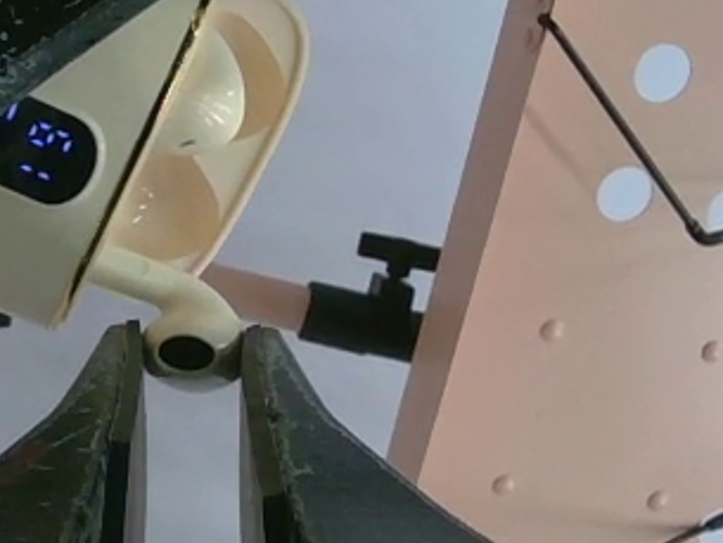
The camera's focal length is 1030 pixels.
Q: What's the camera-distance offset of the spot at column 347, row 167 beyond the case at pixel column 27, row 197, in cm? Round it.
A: 57
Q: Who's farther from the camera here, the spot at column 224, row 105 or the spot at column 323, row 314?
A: spot at column 323, row 314
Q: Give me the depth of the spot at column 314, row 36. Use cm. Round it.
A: 68
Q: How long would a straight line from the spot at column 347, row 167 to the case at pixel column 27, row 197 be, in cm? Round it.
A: 57
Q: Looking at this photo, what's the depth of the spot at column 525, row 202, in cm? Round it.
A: 35
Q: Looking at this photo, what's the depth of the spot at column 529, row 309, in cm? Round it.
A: 37
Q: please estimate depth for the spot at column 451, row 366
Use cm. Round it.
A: 37
